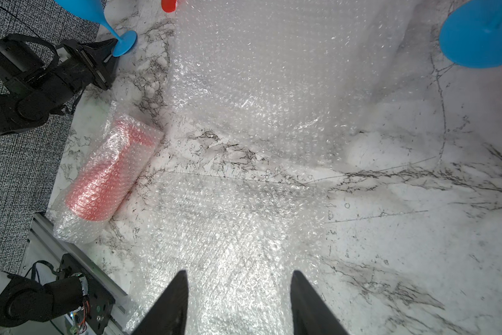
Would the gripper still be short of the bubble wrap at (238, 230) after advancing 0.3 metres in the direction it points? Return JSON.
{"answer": false}
